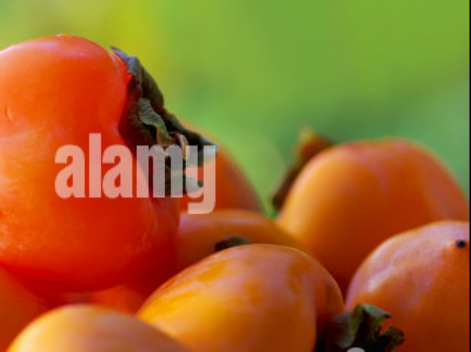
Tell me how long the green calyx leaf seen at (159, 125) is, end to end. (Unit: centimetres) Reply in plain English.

Estimated 4.7 cm.

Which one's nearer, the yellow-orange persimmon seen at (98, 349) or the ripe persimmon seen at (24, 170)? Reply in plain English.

Closer: the yellow-orange persimmon

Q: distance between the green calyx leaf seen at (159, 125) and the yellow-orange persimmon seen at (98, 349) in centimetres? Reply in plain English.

9.1 cm

